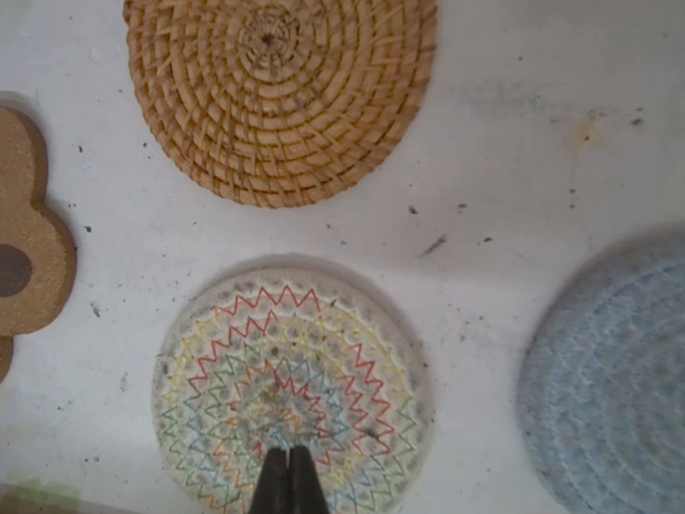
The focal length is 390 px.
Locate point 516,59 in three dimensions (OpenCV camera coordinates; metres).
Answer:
(0.057, -0.062, 0.138)

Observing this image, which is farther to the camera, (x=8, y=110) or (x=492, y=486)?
(x=492, y=486)

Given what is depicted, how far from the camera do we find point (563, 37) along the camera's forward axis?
0.138 meters

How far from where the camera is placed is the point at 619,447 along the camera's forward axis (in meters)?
0.157

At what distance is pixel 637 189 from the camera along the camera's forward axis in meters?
0.146

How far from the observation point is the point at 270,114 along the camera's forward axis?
135mm

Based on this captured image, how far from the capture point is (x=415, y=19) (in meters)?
0.133

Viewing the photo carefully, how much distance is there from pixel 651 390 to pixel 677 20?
0.114 metres

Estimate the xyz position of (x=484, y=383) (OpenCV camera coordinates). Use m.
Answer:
(0.050, 0.043, 0.153)

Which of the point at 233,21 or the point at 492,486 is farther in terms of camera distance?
the point at 492,486

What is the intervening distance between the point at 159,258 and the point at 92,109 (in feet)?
0.194

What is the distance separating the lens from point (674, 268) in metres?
0.147

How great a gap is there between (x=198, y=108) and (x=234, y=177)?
2.6 cm

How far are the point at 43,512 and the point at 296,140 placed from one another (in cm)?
18.8

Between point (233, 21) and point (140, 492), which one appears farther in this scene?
point (140, 492)

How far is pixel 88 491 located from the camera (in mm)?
157

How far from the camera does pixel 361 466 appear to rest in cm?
15.7
